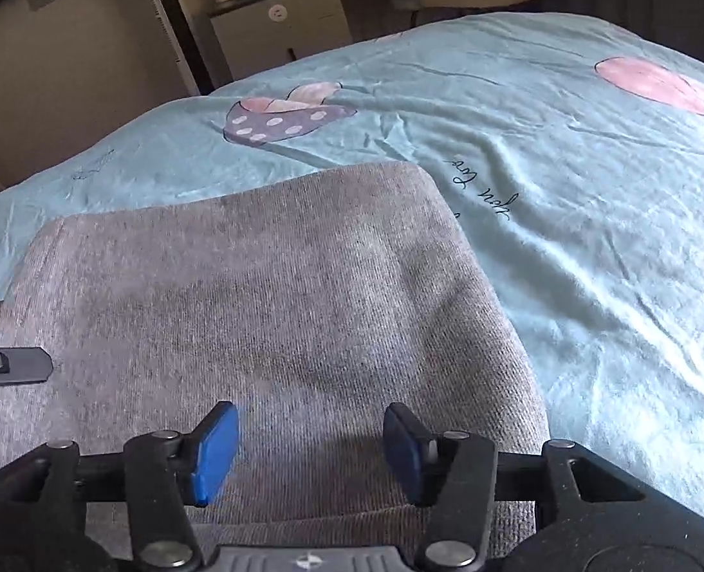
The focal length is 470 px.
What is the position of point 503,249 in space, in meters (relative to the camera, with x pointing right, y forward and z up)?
(0.085, 0.259, 0.020)

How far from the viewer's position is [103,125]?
169.4cm

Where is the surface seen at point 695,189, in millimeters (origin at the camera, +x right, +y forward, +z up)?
(222, 246, 62)

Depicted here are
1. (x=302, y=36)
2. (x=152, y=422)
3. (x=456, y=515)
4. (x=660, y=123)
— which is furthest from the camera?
(x=302, y=36)

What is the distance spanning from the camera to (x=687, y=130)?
29.3cm

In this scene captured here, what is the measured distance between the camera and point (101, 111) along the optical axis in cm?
166.1

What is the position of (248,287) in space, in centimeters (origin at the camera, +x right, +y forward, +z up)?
(-4.4, 20.2, -0.1)

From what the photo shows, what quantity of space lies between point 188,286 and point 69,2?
6.148 ft

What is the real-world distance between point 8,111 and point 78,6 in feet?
1.739

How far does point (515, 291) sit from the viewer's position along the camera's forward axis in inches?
9.28

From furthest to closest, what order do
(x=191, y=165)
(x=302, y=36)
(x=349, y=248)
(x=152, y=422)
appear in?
(x=302, y=36)
(x=191, y=165)
(x=349, y=248)
(x=152, y=422)

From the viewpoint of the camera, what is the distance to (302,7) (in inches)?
49.80

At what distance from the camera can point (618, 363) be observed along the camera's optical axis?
179mm

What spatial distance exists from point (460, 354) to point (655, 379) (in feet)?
0.302

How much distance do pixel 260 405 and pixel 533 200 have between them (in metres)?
0.205

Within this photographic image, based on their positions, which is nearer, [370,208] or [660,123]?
[370,208]

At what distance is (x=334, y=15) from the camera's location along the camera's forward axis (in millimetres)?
1304

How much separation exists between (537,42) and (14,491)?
1.879ft

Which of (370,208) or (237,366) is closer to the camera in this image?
(237,366)

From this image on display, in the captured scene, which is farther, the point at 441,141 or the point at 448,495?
the point at 441,141

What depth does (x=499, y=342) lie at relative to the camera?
15.5cm

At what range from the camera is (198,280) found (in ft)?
0.690

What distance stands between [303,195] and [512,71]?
30.2 cm
